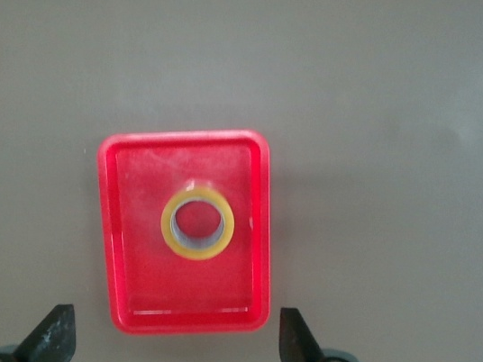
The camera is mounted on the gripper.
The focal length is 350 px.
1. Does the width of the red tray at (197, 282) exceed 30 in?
no
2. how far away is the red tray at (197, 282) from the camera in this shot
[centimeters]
That's 60.2 cm.
